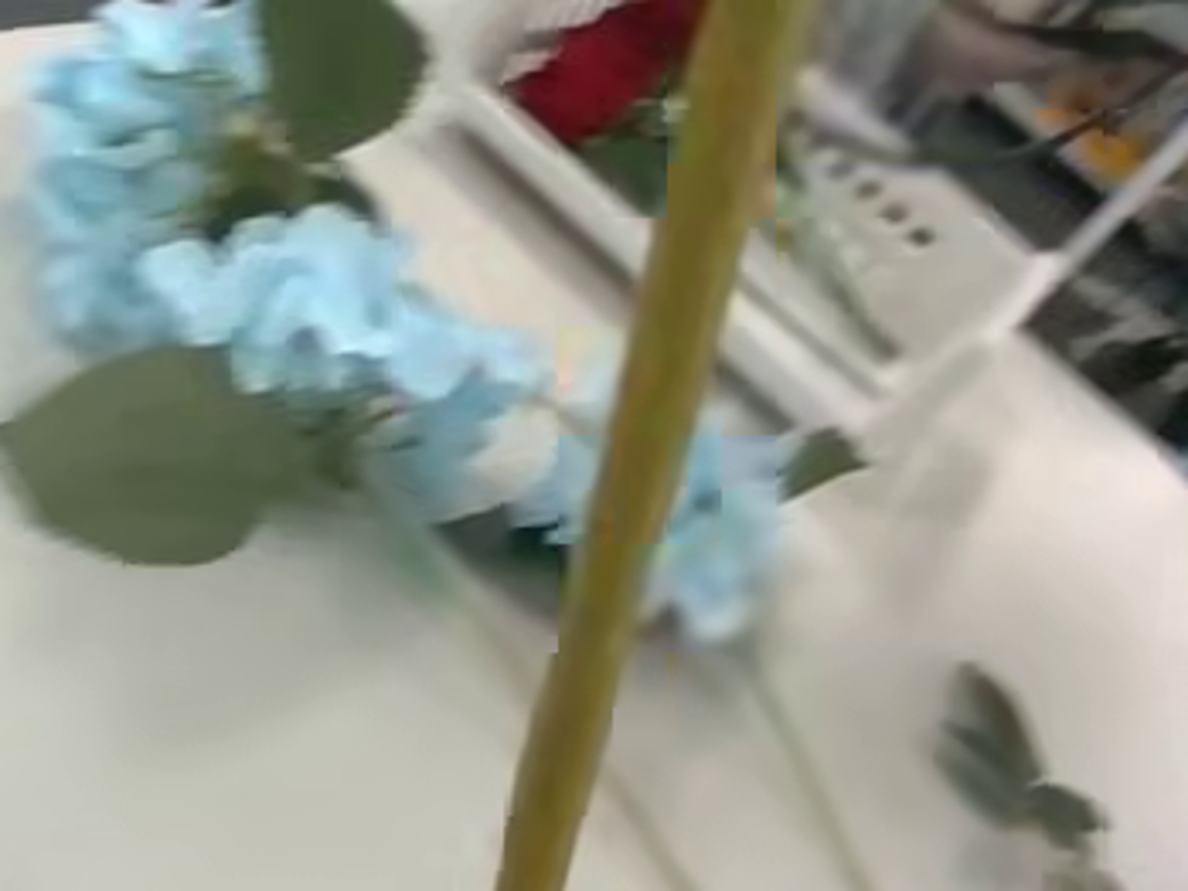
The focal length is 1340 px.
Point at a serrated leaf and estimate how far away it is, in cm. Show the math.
Location: (171, 454)
Endpoints: (50, 529), (254, 399)
Size in the image = sqrt((254 - 50)^2 + (529 - 399)^2) = 242 px
Physical size: about 7.8 cm
Depth = focal length * physical size / size in the image = 1340 * 7.8 / 242 = 43.2 cm
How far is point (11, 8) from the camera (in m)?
2.137
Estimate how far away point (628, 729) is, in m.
0.517
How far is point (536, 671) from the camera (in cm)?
51.2
